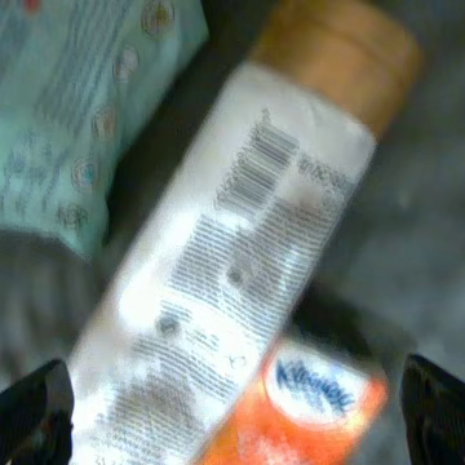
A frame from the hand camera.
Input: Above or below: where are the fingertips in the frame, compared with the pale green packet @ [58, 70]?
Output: below
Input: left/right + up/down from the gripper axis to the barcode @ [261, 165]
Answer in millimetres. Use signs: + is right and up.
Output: 7, 38
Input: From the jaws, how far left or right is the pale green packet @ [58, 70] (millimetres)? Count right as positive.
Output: -57
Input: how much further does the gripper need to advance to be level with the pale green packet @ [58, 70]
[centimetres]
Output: 7.2
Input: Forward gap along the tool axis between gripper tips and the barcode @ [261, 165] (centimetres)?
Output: 4.1
